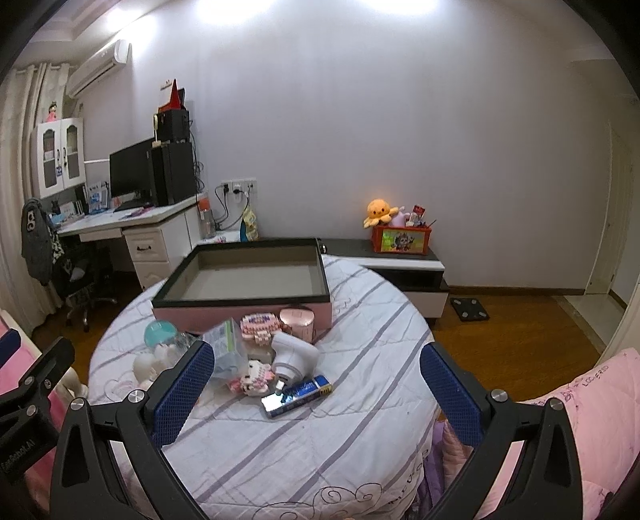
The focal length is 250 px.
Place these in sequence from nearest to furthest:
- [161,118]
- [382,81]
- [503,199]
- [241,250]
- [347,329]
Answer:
[347,329] → [241,250] → [161,118] → [382,81] → [503,199]

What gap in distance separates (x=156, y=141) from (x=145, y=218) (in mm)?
477

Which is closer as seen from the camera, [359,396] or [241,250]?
[359,396]

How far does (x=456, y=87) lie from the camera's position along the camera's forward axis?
1009mm

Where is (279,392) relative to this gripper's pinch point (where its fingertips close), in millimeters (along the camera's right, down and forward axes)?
(-39, 90, 113)

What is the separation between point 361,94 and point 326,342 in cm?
140.8

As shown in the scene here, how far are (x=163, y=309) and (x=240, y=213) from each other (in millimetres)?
1303

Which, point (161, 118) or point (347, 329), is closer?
point (347, 329)

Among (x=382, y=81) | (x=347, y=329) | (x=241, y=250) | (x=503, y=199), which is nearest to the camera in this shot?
(x=347, y=329)

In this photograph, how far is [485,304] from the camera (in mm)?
1532

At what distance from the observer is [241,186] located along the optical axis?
1448 millimetres

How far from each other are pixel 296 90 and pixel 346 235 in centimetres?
96.8

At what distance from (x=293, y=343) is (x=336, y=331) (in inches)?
3.95

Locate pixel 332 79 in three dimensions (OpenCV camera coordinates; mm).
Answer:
(100, -1130, 1096)

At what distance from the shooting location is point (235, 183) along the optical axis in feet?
4.726

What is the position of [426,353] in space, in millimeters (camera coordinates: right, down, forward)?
(50, 35, 99)

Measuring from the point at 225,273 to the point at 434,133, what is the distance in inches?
55.97

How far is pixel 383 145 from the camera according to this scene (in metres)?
1.266

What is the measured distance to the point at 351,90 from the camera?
112.4 centimetres

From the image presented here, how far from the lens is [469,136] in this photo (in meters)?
1.153

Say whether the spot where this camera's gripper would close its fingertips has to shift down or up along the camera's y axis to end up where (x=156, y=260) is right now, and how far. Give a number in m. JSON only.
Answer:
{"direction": "up", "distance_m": 0.111}

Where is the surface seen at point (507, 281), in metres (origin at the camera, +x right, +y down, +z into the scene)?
(1.564, 0.054, 1.563)

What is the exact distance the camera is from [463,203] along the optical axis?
136.4cm

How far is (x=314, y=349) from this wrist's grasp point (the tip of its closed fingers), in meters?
0.149

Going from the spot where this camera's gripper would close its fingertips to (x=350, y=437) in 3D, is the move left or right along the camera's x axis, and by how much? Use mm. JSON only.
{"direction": "right", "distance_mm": 34}

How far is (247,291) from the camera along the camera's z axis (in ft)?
1.464
